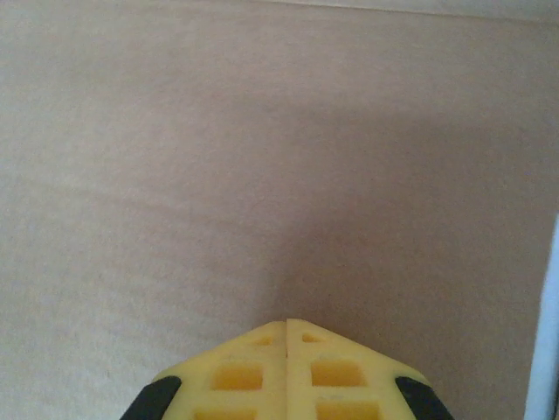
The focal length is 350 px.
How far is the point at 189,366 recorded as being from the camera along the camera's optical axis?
0.07 metres

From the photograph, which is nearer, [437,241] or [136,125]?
[437,241]

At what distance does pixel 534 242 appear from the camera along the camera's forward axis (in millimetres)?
90

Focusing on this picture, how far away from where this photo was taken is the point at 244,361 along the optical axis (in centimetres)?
7.0

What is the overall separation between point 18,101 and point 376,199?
0.13m

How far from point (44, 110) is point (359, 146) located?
113 millimetres

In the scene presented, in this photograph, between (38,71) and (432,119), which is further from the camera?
(38,71)

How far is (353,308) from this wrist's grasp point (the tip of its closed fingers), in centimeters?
2.1

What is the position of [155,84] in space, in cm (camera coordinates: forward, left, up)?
(11.6, 4.2, 4.4)

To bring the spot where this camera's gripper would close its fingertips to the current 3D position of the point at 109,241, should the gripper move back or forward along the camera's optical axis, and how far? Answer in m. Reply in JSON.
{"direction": "forward", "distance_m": 0.020}

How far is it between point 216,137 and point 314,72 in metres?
0.04

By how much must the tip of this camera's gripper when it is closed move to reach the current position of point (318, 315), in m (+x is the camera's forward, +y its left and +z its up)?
(0.005, -0.009, 0.005)

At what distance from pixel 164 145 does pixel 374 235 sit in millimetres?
72

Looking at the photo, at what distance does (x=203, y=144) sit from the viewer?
0.11 metres

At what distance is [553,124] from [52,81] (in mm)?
161

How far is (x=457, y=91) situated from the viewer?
0.10 m

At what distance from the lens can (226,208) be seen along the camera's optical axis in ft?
0.35

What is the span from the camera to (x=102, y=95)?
0.393ft

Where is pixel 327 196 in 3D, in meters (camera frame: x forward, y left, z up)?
(0.101, -0.014, 0.005)

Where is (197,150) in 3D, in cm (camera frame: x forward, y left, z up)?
(11.1, 2.6, 2.0)

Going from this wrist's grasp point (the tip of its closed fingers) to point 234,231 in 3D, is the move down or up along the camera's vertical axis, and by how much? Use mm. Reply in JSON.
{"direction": "up", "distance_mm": 29}

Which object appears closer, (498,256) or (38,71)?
(498,256)

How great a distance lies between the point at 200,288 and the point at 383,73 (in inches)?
3.34

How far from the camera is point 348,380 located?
71 millimetres

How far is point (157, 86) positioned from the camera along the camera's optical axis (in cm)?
11.6
